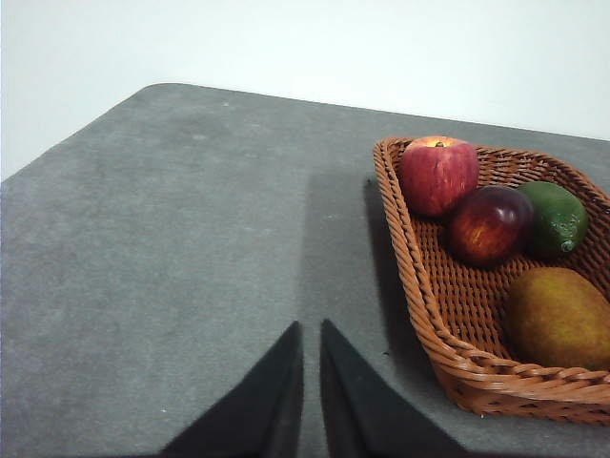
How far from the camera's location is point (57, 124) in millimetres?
738

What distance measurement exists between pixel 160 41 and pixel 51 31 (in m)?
0.164

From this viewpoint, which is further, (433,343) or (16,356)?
(16,356)

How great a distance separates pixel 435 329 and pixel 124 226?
0.862 ft

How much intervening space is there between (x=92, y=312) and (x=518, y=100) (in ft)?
2.250

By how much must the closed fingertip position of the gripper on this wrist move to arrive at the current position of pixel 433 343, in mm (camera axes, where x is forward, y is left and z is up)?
(83, -57, -24)

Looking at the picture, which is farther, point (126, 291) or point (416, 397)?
point (126, 291)

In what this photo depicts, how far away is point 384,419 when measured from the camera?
75 millimetres

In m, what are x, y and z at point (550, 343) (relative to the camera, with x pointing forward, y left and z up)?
(0.245, -0.134, -0.064)

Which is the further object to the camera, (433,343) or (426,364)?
(426,364)

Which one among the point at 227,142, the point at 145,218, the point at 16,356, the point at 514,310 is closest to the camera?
the point at 16,356

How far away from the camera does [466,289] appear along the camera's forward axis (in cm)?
32.5

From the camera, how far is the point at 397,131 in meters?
0.642

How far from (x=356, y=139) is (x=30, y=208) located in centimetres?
39.0

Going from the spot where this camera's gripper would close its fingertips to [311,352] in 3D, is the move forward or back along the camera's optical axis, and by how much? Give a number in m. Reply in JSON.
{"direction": "forward", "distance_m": 0.144}

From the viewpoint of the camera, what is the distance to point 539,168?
0.437 metres

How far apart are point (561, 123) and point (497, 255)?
515mm

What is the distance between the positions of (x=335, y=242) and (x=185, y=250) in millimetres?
124

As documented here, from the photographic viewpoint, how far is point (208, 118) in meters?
0.591

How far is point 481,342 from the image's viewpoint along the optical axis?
0.282 m

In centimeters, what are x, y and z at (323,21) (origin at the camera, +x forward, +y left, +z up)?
(64.3, -1.7, 30.8)

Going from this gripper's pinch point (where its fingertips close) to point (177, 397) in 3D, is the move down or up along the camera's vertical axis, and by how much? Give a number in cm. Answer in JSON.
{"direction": "down", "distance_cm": 6.0}

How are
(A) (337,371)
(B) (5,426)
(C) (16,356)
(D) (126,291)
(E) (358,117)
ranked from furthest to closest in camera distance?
(E) (358,117), (D) (126,291), (C) (16,356), (B) (5,426), (A) (337,371)

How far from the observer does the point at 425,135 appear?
25.39 inches

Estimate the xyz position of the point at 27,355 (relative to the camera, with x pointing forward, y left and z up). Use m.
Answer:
(0.242, 0.159, -0.070)

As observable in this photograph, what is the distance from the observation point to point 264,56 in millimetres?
674

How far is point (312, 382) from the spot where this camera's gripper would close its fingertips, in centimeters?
13.9
